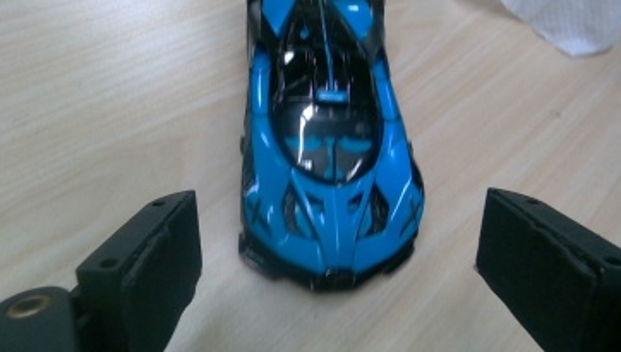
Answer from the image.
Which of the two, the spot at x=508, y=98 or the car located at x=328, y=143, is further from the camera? The spot at x=508, y=98.
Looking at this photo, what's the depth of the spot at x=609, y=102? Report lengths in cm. 22.2 cm.
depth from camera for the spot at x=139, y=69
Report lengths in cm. 17.8 cm.
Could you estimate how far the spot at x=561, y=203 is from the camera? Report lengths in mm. 176 mm.
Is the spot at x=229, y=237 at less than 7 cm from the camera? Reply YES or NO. NO.
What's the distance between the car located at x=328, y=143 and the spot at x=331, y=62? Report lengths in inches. 1.5 in.
